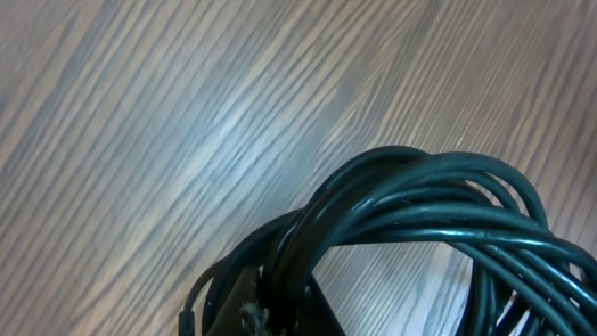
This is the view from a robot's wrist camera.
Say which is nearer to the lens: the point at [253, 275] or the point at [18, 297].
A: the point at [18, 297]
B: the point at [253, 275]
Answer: B: the point at [253, 275]
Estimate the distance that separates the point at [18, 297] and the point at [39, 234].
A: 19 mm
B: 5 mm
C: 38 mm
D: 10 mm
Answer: C: 38 mm
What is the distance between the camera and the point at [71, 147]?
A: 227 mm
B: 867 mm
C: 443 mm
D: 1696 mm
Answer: A: 227 mm
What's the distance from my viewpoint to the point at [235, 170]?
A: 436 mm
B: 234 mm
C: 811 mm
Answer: B: 234 mm
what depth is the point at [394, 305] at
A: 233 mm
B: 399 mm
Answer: A: 233 mm
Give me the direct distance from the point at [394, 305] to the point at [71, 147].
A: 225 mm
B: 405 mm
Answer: A: 225 mm
